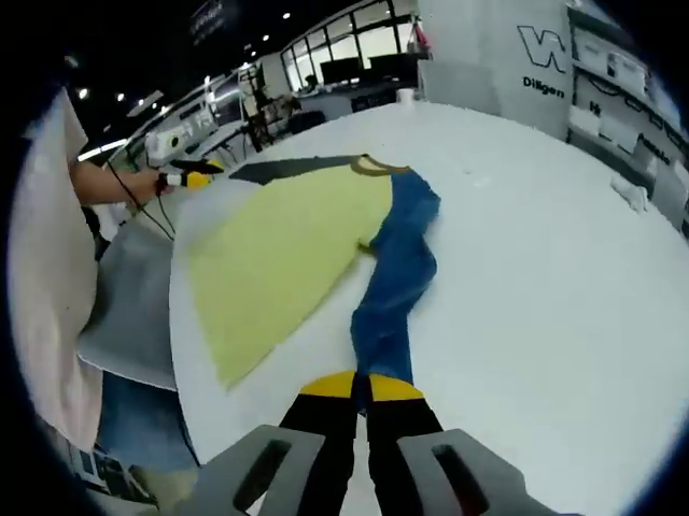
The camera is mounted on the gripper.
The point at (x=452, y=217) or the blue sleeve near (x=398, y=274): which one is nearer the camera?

The blue sleeve near (x=398, y=274)

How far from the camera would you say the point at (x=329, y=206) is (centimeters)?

36.3 centimeters

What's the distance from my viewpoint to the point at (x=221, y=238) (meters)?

0.394 meters

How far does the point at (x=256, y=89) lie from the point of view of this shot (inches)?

83.3 inches

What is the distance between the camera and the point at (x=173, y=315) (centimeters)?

29.7 centimeters

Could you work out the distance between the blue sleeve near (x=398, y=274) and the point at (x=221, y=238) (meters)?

0.361 meters

